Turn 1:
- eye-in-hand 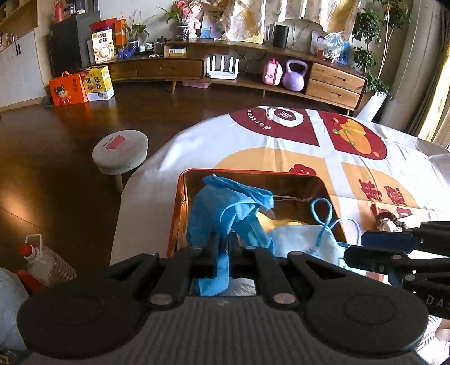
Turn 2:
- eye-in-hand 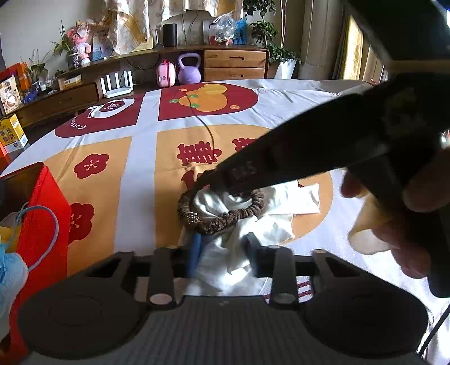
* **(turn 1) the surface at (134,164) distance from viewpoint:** 0.82 metres
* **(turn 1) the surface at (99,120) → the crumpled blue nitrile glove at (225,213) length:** 1.62 metres
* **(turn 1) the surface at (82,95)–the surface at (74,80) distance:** 0.17 metres
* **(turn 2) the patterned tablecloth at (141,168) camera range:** 0.24 metres
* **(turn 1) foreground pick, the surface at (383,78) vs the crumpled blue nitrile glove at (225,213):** the crumpled blue nitrile glove at (225,213)
